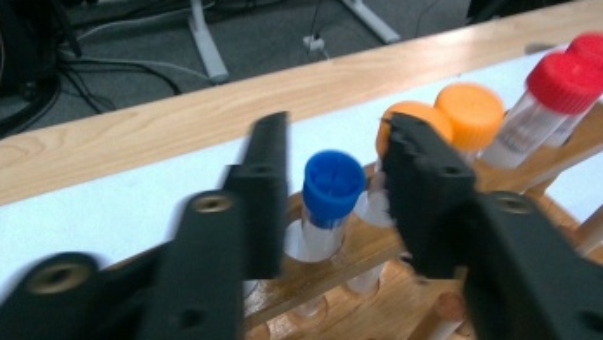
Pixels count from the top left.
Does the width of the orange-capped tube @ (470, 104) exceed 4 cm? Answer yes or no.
no
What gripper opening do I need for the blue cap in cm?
~1.3 cm
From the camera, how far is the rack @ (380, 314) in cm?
~17.3 cm
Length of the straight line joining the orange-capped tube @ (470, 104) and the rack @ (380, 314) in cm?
~11.1 cm
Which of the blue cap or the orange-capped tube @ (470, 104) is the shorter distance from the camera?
the blue cap
